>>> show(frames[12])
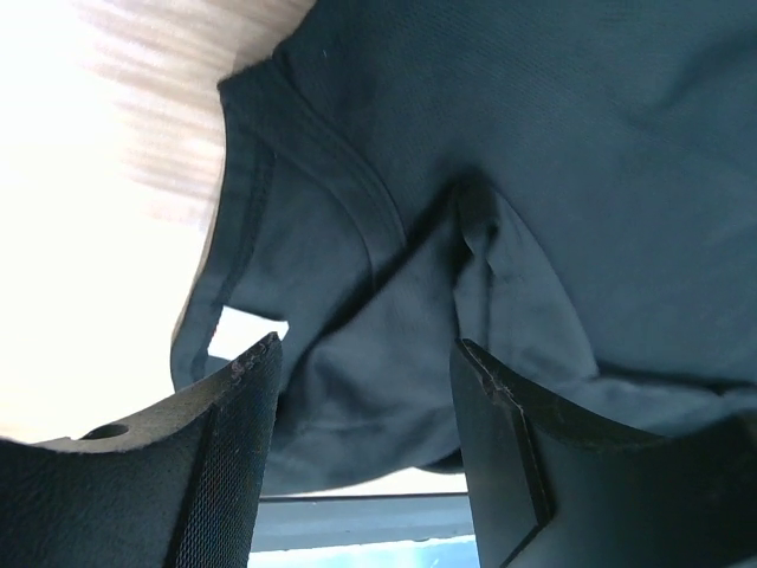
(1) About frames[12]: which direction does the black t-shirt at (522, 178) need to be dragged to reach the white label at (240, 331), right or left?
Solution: left
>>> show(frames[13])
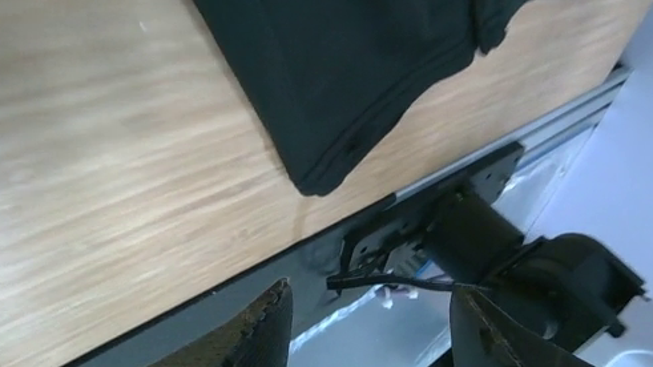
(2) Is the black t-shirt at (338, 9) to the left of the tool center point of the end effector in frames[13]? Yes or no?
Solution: yes
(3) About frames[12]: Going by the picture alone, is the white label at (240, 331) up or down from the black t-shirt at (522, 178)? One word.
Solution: down
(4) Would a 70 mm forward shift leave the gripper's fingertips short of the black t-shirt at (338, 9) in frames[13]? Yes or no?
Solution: yes
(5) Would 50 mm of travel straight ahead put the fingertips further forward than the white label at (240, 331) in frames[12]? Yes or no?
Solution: yes
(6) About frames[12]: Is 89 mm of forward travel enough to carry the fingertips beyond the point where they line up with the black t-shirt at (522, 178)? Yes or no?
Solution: yes
